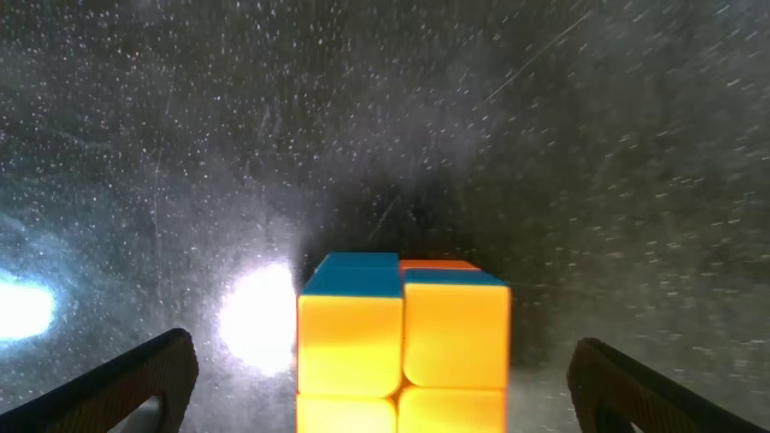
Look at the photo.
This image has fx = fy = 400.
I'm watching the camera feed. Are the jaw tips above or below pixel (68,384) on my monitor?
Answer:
Above
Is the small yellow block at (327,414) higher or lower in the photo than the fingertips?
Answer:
Lower
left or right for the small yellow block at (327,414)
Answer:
Left
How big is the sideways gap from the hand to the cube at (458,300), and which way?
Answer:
Right by 17 millimetres
